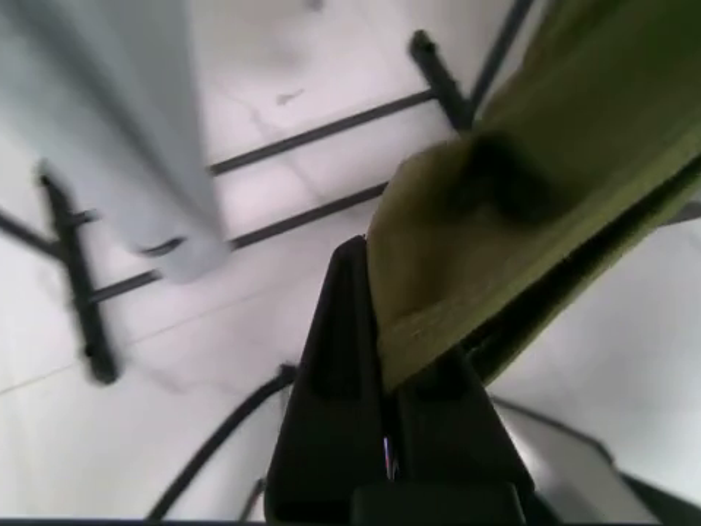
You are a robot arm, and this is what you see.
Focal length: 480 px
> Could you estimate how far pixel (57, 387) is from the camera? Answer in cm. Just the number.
71.1
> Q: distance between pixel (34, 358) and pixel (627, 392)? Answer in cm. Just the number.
94.3
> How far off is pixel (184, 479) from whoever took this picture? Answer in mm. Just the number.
685
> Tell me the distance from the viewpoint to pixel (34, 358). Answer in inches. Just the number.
28.4
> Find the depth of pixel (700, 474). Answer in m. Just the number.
0.745
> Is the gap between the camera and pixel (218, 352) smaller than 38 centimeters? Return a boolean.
False
